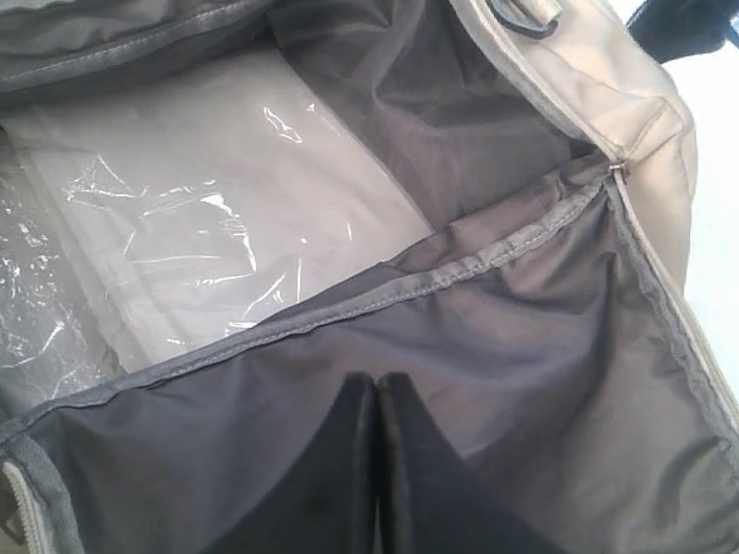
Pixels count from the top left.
How much distance separates the camera from the spot at (335, 175)?
The depth is 15.6 inches.
How far is the spot at (298, 283) from where the picture was taken?
13.8 inches.
dist the spot at (654, 183) to the spot at (145, 31)?
About 11.0 inches.
Let me know the depth of the spot at (145, 31).
Estimated at 12.4 inches.
I want to know how far the spot at (335, 175) is from the spot at (418, 269).
Roughly 3.7 inches.
From the viewpoint of this shot, is the spot at (654, 183) under 20 inches away? Answer yes or no.
Yes.
Is the spot at (418, 269) less than 25 inches away from where the picture was taken? Answer yes or no.
Yes.
Camera-to-spot at (320, 268) range?
Roughly 14.2 inches from the viewpoint.
